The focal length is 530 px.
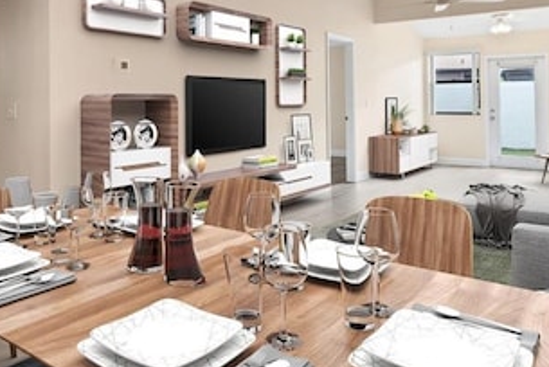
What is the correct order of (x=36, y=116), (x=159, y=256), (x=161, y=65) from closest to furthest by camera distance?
(x=159, y=256)
(x=36, y=116)
(x=161, y=65)

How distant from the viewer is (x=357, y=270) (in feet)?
4.37

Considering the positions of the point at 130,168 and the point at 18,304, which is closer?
the point at 18,304

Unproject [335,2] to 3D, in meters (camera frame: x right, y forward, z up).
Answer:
(0.81, 6.95, 2.45)

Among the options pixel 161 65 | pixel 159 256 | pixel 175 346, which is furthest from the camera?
pixel 161 65

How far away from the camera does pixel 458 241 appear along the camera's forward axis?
177 centimetres

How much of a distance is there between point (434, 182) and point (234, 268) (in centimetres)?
749

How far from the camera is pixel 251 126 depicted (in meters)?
5.57

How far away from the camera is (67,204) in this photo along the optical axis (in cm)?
176

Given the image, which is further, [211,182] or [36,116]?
[211,182]

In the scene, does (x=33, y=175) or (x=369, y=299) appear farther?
(x=33, y=175)

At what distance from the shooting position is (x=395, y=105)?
9.10 metres

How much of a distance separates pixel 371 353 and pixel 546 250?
2.14m

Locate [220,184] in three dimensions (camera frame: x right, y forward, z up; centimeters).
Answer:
(-26, 247, 0)

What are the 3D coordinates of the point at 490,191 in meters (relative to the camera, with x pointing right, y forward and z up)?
(1.79, 4.69, -0.04)

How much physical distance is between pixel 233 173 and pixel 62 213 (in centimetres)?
336

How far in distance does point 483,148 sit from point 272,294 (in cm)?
945

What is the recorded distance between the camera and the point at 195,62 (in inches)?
186

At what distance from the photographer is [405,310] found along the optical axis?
117 cm

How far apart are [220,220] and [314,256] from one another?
991 mm

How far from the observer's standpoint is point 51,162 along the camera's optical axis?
357 centimetres

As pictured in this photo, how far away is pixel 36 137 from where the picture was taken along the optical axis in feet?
11.7

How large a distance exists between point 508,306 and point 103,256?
107cm
